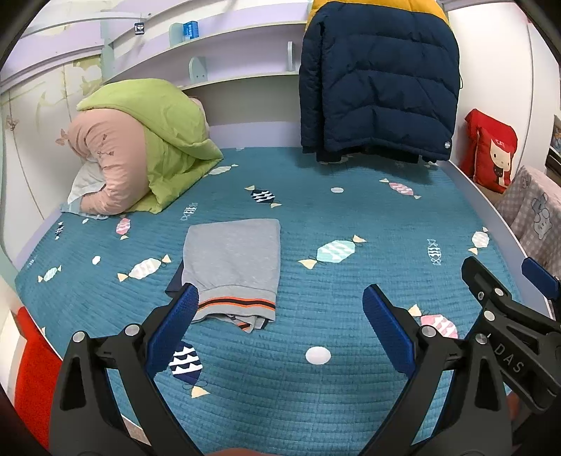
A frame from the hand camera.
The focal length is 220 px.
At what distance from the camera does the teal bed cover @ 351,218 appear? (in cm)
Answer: The camera is 61cm from the teal bed cover @ 351,218.
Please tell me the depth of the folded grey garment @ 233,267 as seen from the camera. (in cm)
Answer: 44cm, roughly.
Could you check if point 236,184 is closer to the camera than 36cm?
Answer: Nope
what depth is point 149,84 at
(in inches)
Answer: 25in or so.
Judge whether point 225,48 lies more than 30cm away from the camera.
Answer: Yep
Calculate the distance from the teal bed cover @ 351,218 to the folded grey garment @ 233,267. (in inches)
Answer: Roughly 14in in a straight line.
